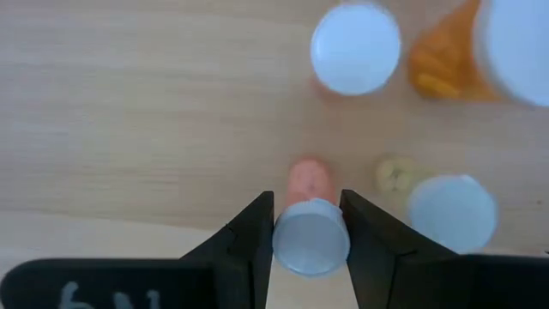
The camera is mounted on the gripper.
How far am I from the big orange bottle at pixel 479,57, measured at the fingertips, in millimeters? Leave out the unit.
77
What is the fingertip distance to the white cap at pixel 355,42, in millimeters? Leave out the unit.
60
